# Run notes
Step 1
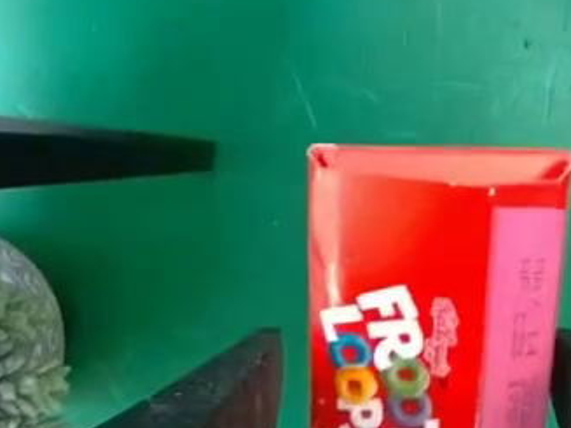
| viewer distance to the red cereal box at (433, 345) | 9.2 cm. |
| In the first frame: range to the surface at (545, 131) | 19.2 cm. |
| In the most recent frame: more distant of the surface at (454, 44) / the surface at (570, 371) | The surface at (454, 44). |
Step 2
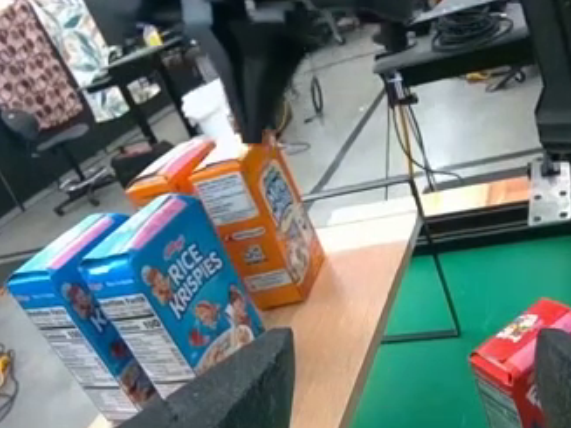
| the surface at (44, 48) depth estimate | 533.9 cm. |
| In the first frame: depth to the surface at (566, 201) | 8.8 cm. |
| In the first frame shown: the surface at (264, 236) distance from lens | 22.3 cm. |
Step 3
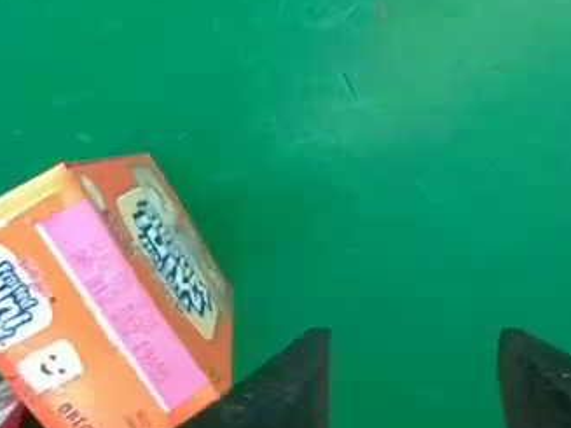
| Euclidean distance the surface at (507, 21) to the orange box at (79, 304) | 22.7 cm. |
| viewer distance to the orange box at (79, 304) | 13.7 cm. |
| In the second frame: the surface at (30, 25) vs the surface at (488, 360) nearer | The surface at (488, 360). |
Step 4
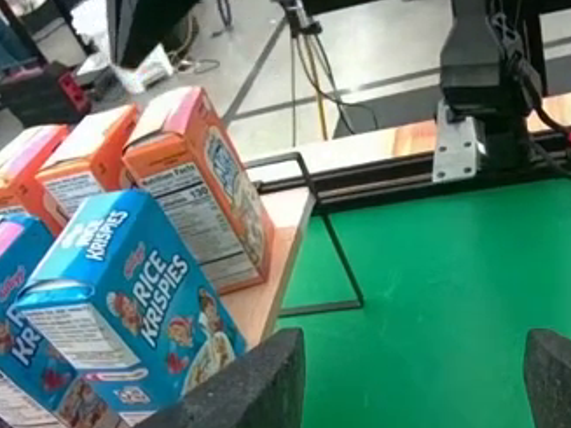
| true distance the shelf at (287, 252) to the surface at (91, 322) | 18.8 cm. |
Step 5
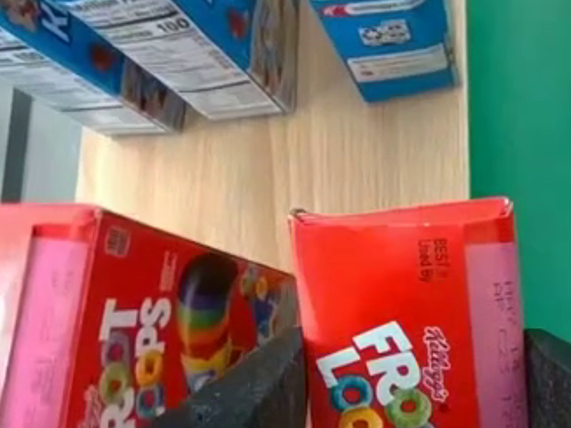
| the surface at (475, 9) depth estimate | 39.8 cm. |
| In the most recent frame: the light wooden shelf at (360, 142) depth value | 24.8 cm. |
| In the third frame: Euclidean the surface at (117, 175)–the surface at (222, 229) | 9.2 cm. |
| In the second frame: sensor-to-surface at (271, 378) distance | 8.7 cm. |
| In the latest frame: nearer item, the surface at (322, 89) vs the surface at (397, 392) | The surface at (397, 392). |
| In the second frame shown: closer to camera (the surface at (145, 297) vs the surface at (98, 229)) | The surface at (145, 297). |
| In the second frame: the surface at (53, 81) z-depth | 538.4 cm. |
